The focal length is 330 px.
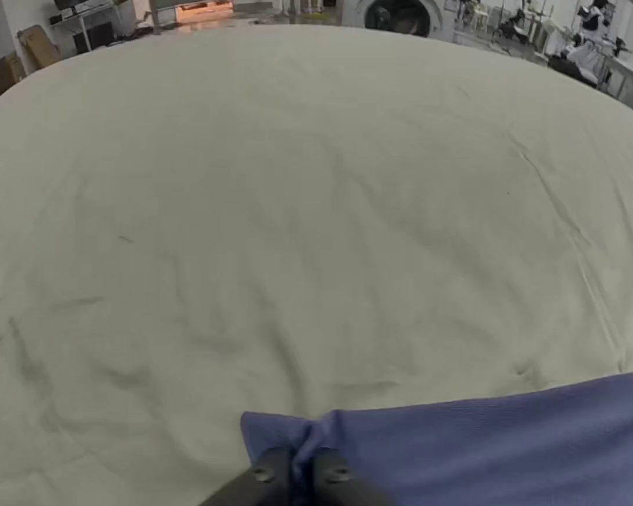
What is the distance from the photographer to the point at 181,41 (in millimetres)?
569

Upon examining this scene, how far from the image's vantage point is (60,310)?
14.1cm

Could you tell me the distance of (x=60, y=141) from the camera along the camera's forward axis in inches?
10.85

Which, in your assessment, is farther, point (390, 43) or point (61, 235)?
point (390, 43)

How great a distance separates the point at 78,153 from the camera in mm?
250

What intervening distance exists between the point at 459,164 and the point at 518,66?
0.605 m

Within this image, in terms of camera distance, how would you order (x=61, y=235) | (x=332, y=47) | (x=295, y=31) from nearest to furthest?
(x=61, y=235) → (x=332, y=47) → (x=295, y=31)

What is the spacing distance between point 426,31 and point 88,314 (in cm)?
198.9

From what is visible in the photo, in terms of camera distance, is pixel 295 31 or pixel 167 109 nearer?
pixel 167 109

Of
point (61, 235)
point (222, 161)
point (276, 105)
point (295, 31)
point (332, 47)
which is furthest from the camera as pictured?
point (295, 31)

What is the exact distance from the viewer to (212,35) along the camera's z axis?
57.8 centimetres

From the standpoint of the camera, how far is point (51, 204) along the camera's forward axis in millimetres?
199

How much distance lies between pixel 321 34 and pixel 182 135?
467 mm

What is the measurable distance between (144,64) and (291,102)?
35.2 cm

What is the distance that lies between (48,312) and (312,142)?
0.681 feet

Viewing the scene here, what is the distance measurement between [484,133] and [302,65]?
0.241 meters

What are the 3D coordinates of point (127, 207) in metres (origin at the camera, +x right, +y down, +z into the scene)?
(-0.120, -0.033, 0.191)

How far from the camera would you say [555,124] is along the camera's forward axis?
0.351m

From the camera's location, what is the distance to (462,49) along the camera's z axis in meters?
0.598

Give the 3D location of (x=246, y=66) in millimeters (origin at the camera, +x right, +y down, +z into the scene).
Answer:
(-88, -251, 395)

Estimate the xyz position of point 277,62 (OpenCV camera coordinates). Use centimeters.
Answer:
(-4.9, -26.0, 40.6)

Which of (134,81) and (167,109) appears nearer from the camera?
(167,109)

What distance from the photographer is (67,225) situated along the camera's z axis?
0.181m
